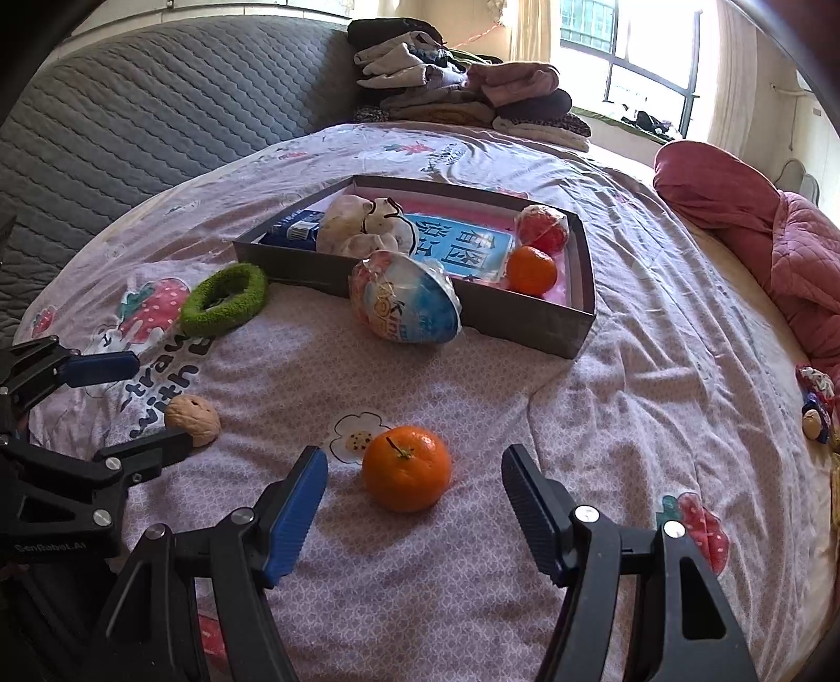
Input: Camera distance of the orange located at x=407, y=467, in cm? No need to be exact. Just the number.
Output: 13
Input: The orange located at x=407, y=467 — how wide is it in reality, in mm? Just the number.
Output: 39
